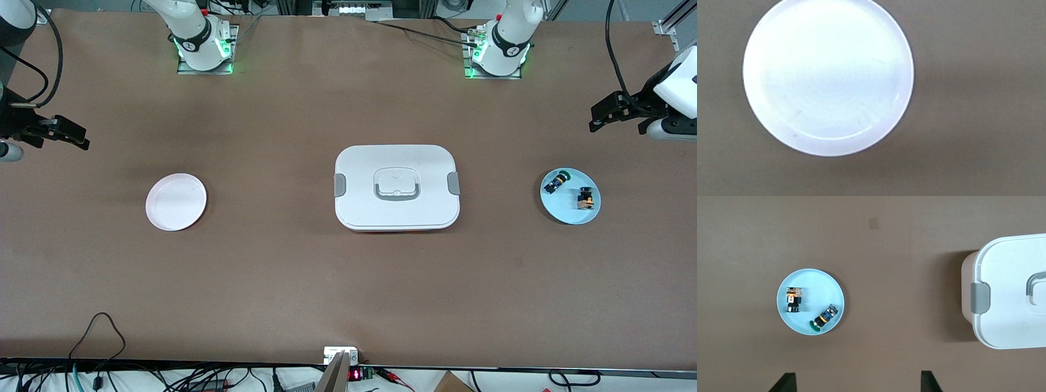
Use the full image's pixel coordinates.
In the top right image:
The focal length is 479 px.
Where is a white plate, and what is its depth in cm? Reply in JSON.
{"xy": [829, 70], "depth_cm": 53.8}
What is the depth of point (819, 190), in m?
0.559
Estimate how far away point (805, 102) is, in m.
0.542
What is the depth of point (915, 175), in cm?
55.9
